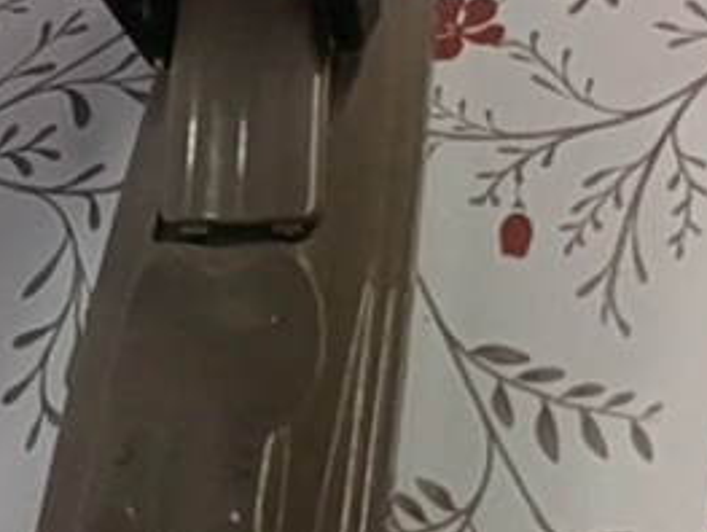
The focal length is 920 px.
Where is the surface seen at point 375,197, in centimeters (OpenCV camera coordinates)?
(0.3, -1.0, 13.1)

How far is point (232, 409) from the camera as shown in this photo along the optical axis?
116mm

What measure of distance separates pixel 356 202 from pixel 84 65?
0.087 m

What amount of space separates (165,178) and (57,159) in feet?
0.174

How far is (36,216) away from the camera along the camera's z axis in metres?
0.167

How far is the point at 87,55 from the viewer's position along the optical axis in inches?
7.37

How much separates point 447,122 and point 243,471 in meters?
0.078

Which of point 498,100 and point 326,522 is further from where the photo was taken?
point 498,100

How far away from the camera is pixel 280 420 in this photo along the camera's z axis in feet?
0.376

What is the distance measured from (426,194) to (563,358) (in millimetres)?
38

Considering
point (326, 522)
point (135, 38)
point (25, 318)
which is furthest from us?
point (25, 318)

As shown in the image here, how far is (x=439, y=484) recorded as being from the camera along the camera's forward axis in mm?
129

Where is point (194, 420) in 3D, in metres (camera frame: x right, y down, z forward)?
(-0.020, 0.020, 0.116)

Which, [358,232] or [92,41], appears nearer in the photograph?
[358,232]

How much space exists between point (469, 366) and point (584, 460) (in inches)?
0.90

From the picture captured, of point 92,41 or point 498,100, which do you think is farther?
point 92,41

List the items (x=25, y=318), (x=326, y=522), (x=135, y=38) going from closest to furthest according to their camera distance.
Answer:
(x=326, y=522)
(x=135, y=38)
(x=25, y=318)

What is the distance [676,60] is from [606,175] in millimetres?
31

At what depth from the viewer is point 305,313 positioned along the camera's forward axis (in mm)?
121

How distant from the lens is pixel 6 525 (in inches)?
5.38

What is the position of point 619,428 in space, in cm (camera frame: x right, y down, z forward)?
(3.9, 2.3, 12.9)

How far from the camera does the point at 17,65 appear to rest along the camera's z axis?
19.0cm

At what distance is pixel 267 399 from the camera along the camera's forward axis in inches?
4.56
